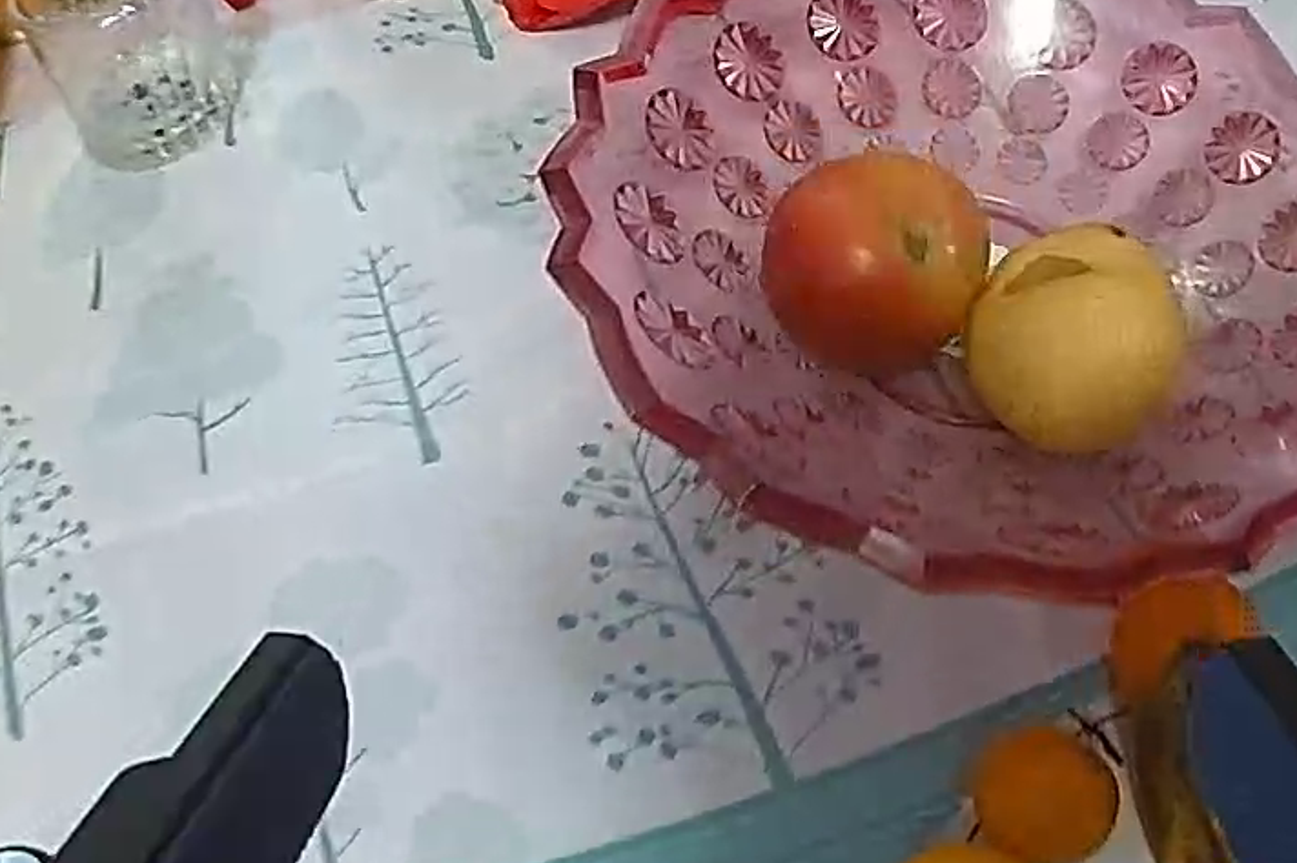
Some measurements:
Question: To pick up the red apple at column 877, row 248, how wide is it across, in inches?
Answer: 2.6 inches.

